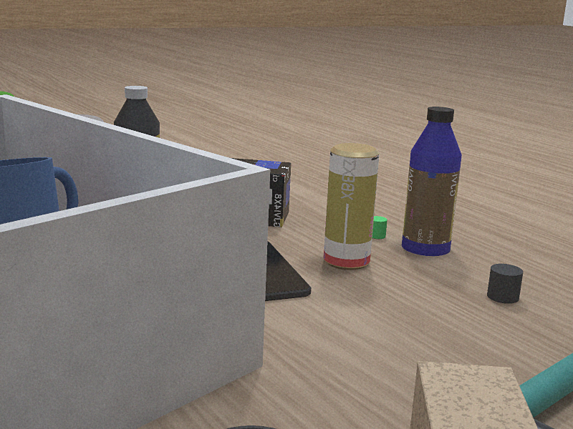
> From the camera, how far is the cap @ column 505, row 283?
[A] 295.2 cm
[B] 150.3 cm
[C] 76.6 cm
C
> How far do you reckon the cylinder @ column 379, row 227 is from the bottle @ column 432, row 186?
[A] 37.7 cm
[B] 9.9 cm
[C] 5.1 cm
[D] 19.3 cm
B
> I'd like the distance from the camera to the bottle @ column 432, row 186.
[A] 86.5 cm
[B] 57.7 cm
A
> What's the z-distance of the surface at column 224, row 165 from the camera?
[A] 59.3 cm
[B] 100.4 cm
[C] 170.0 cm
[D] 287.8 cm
A
